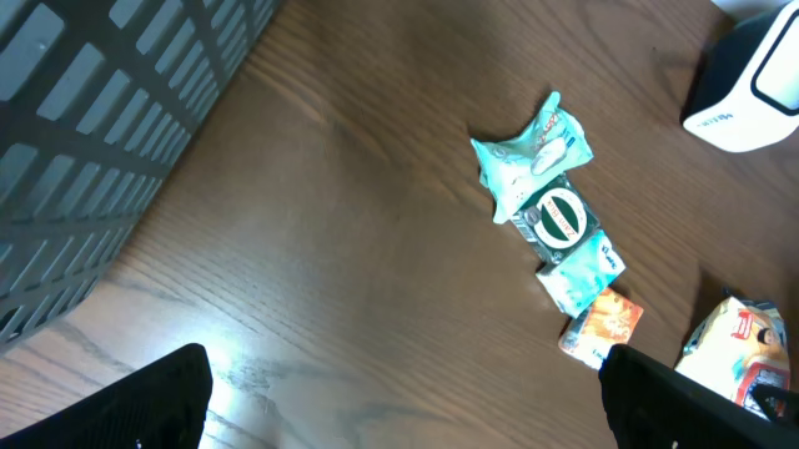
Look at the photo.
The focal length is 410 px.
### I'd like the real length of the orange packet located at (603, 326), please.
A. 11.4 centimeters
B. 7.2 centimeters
B

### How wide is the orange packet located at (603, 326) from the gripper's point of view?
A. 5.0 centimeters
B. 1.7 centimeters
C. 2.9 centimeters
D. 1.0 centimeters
A

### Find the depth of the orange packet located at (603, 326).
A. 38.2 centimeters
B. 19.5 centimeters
A

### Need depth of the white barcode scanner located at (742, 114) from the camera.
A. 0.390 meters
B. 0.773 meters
A

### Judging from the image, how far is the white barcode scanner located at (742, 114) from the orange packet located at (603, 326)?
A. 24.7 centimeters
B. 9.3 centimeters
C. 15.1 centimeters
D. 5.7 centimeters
A

